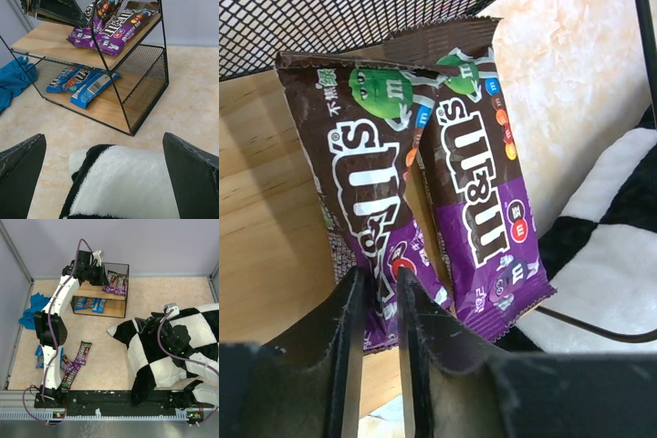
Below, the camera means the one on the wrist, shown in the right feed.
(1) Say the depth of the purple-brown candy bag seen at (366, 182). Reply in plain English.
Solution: The purple-brown candy bag seen at (366, 182) sits about 4.9 inches away.
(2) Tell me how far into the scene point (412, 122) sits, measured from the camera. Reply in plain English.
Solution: Looks like 5.2 inches.
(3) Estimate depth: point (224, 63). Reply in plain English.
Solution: Close to 5.0 inches.
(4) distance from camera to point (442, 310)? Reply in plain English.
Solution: Roughly 3.9 inches.
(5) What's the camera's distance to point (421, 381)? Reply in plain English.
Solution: It's roughly 3.1 inches from the lens.
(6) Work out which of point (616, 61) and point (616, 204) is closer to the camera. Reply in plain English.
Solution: Point (616, 204) is nearer the lens.
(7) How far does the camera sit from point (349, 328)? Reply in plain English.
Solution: Somewhere near 3.8 inches.
